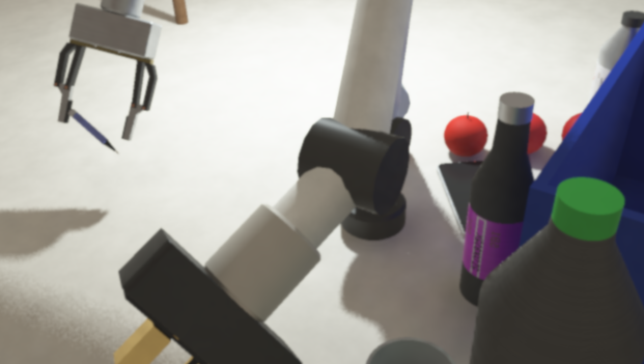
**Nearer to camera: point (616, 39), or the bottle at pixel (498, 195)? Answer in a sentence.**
The bottle at pixel (498, 195) is closer.

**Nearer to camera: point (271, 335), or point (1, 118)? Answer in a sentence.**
Point (271, 335) is closer.

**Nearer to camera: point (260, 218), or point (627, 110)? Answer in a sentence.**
Point (260, 218) is closer.

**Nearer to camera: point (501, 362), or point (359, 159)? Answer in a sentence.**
Point (501, 362) is closer.

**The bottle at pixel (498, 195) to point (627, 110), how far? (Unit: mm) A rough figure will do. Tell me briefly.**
273 millimetres or so.

